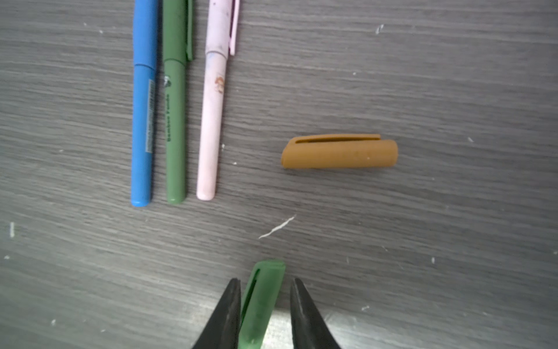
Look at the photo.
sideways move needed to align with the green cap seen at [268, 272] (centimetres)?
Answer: right 0.2 cm
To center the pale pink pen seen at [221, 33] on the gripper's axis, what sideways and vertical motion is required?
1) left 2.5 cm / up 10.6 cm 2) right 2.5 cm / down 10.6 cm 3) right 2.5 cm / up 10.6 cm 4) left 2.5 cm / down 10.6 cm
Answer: 1)
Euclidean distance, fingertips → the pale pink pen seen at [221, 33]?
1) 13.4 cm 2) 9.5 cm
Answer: 1)
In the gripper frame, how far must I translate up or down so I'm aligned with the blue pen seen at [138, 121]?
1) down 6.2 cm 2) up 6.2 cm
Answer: 2)
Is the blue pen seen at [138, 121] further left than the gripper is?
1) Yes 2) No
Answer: 1)
